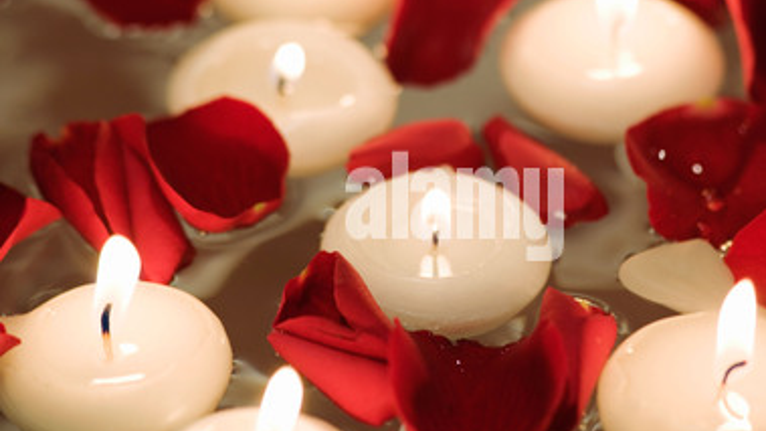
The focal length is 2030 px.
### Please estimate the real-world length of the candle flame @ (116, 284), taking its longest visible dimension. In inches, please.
around 1 in

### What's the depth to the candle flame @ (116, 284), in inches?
around 15 in

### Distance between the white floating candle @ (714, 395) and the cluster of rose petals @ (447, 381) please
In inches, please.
around 2 in

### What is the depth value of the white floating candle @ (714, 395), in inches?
around 15 in

